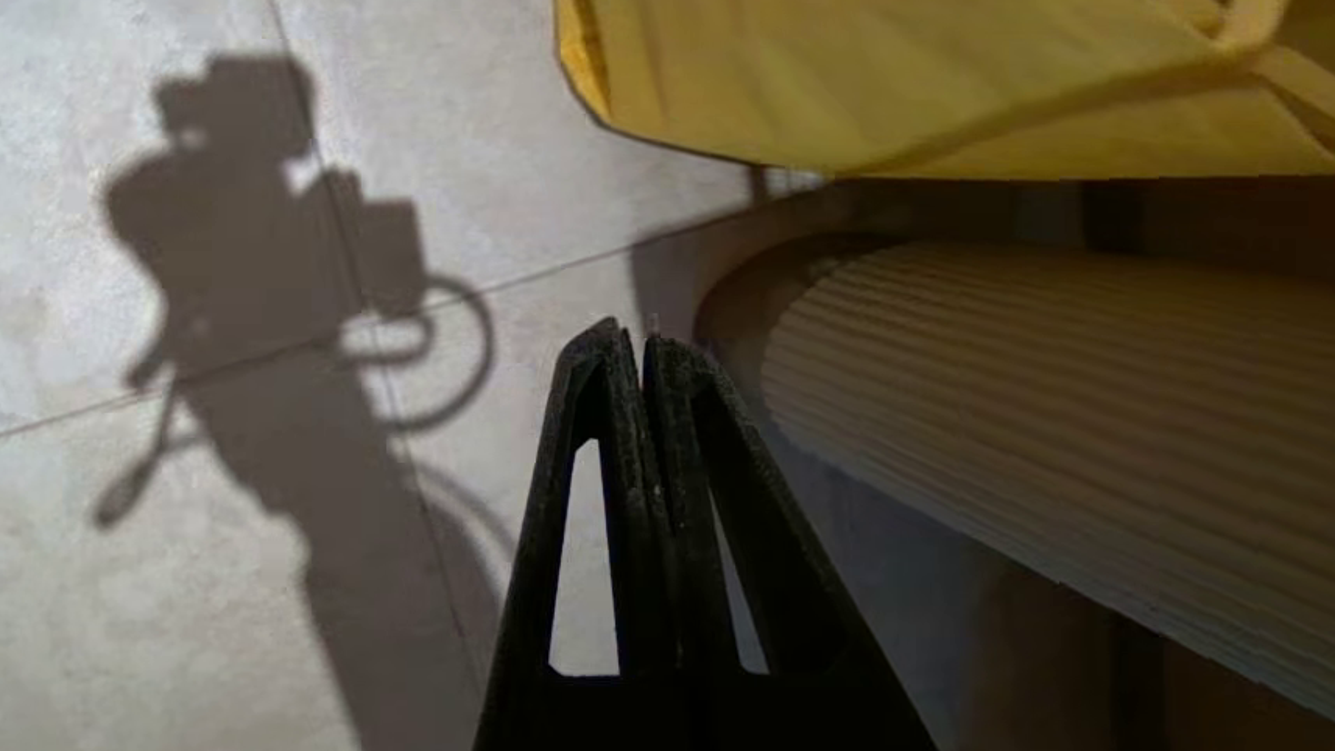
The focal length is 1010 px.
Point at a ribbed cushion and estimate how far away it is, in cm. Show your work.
Location: (1122, 463)
Edges: (1116, 610), (1282, 280)
Span in pixels = sqrt((1282 - 1116)^2 + (610 - 280)^2) = 369 px
Actual span ≈ 14.8 cm
Distance from the camera = focal length * actual span / span in pixels = 1010 * 14.8 / 369 = 40.5 cm
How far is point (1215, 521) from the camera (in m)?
0.352
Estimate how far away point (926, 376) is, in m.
0.498
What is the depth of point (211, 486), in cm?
61.4
